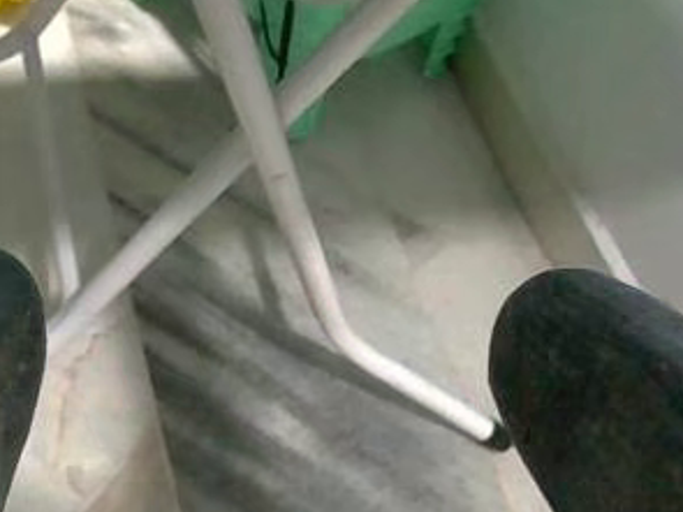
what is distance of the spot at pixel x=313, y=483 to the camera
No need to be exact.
The spot at pixel x=313, y=483 sits about 892 millimetres away.
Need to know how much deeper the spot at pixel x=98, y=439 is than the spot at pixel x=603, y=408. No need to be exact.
Looks like 762 millimetres.
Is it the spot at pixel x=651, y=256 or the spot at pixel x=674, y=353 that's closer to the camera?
It looks like the spot at pixel x=674, y=353 is nearer.
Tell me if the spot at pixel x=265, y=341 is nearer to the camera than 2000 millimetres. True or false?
True.
